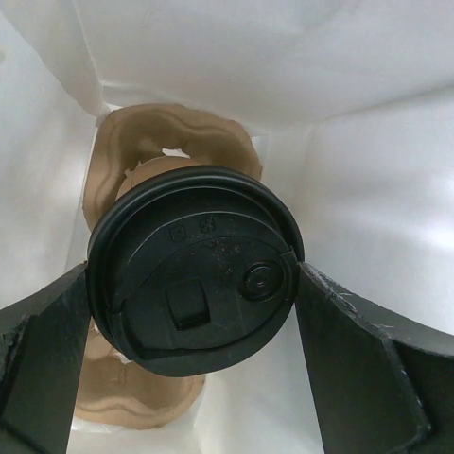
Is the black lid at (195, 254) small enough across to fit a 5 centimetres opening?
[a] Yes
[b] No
[b] No

